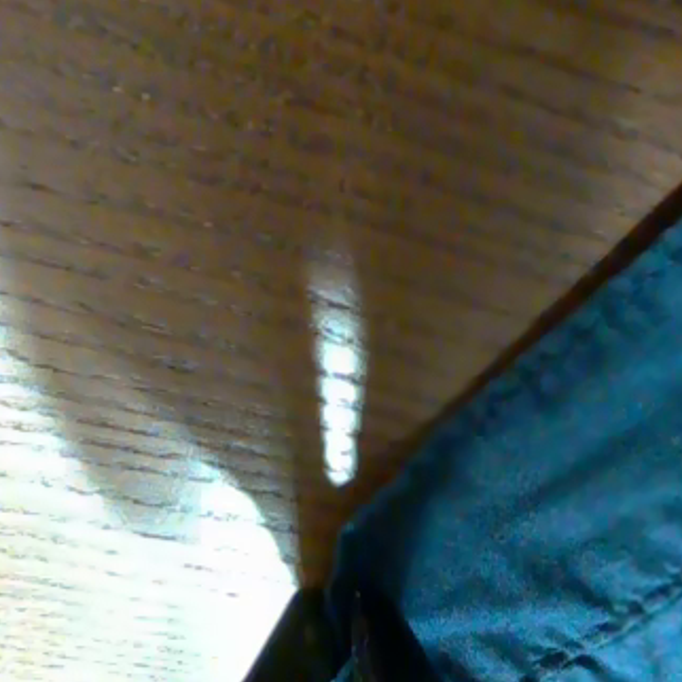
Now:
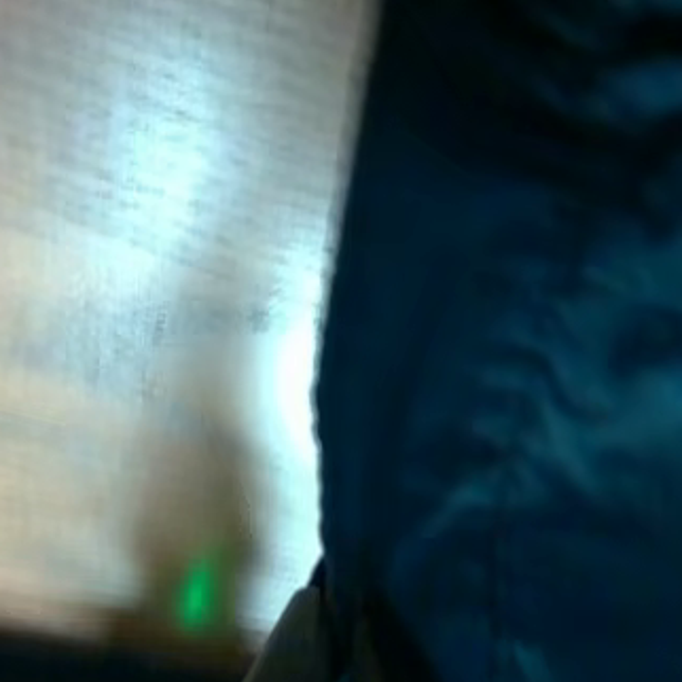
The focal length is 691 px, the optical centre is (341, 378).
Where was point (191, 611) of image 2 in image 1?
out of view
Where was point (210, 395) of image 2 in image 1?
out of view
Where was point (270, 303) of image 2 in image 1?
out of view
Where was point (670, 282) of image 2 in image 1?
out of view
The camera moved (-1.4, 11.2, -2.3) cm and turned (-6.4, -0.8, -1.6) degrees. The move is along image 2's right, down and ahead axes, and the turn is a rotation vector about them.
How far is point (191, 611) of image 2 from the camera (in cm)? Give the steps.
In image 1: out of view, so can't triangulate
Estimated depth ≈ 28.1 cm
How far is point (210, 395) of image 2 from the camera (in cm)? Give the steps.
In image 1: out of view, so can't triangulate
Estimated depth ≈ 20.5 cm
